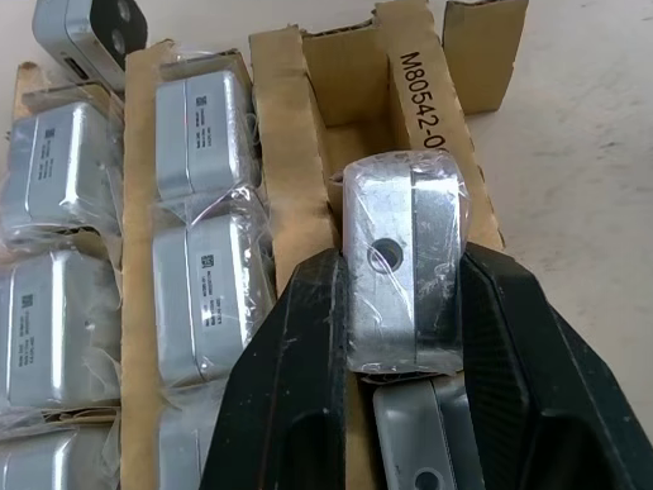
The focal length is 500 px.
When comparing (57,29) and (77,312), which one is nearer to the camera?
(77,312)

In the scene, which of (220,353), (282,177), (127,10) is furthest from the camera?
(127,10)

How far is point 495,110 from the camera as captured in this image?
0.564ft

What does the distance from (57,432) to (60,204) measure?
0.055 m

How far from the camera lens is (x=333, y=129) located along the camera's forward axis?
171 mm

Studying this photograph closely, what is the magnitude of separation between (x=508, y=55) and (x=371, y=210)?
0.301 feet

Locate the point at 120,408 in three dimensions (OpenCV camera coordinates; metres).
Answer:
(-0.049, 0.039, 0.123)

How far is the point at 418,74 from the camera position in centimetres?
14.0

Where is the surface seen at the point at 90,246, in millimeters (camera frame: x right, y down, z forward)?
(-61, 0, 133)

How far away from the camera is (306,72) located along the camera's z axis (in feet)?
0.491

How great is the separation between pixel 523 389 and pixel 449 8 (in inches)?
4.57

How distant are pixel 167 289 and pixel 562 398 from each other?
0.283 ft

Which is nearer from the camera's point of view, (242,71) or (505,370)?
(505,370)

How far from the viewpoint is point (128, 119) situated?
14.7 cm

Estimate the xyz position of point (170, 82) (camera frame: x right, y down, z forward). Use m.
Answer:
(-0.043, -0.045, 0.139)

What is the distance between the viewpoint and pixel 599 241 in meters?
0.150

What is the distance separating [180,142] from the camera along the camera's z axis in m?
0.131

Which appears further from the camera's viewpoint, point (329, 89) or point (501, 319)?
point (329, 89)

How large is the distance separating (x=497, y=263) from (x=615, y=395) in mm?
30

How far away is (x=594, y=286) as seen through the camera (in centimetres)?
14.6

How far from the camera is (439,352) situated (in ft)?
0.301

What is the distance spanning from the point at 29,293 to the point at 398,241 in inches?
3.54

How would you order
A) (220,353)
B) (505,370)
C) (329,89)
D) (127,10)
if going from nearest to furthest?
(505,370), (220,353), (329,89), (127,10)
